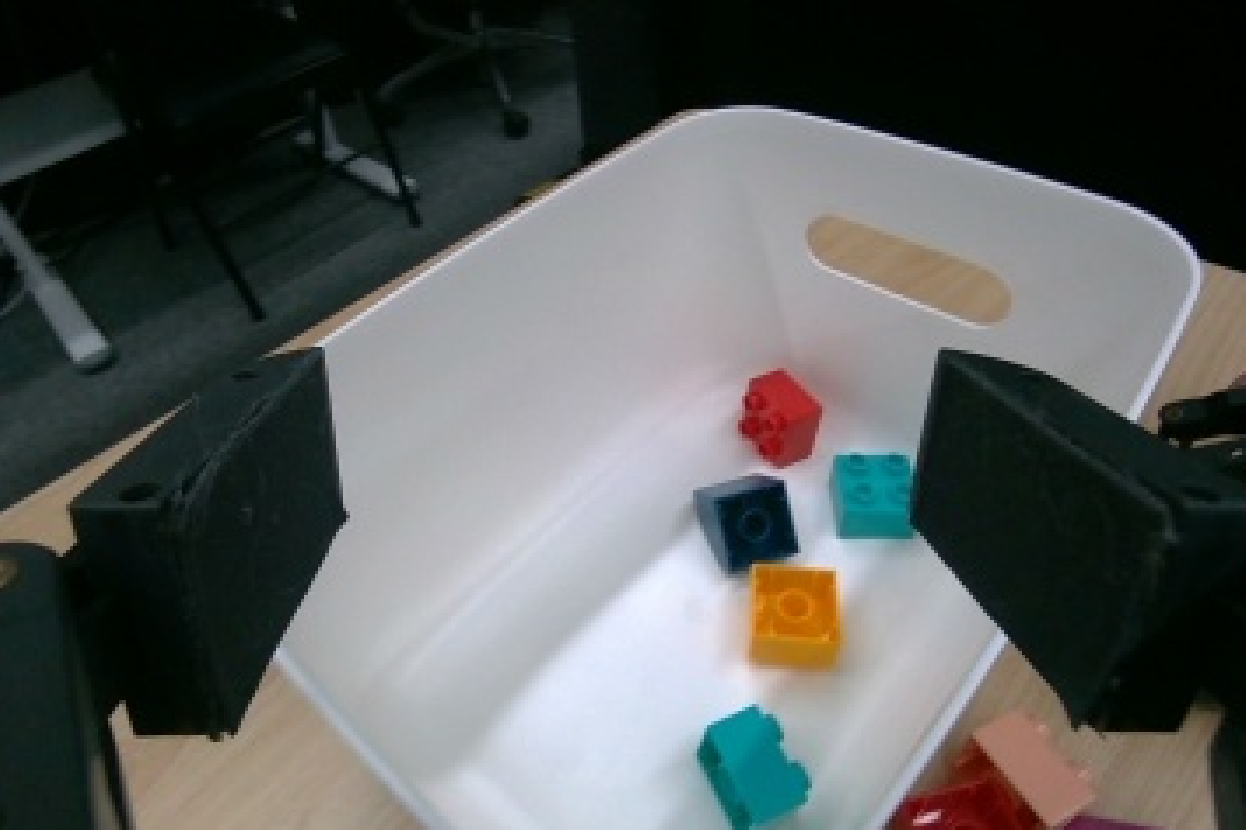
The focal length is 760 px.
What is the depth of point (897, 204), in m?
0.282
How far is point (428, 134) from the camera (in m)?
2.149
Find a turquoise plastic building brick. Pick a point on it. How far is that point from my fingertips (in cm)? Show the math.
Where the fingertips would meet: at (613, 387), depth ~ 10.8 cm
Turquoise plastic building brick: at (757, 779), depth ~ 23.9 cm
Ahead = object depth - fingertip depth = 23.9 - 10.8 = 13.1 cm
Right of the fingertips ~ 5.1 cm
Down from the fingertips ~ 11.8 cm
Total distance = sqrt(ahead**2 + right**2 + down**2) = sqrt(13.1**2 + 5.1**2 + 11.8**2) = 18.4 cm
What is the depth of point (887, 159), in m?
0.276
